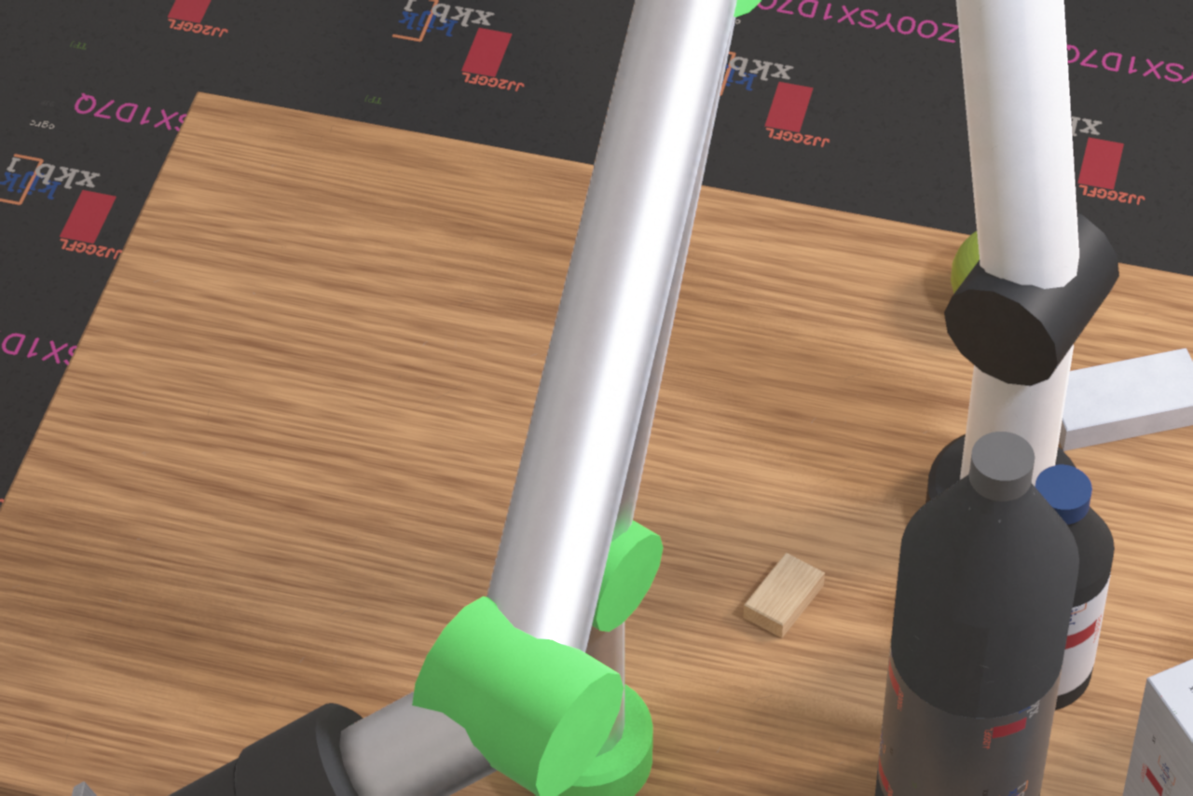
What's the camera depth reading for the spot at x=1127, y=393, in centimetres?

About 199 centimetres.

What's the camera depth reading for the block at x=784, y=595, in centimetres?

About 191 centimetres.

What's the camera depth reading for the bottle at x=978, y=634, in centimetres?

About 163 centimetres.

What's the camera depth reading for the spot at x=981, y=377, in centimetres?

About 184 centimetres.

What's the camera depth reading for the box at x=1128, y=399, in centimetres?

About 199 centimetres.

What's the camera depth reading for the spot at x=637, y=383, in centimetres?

About 137 centimetres.

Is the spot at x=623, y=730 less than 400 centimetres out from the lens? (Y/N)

Y

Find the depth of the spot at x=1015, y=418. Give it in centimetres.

The camera is 185 centimetres from the spot at x=1015, y=418.

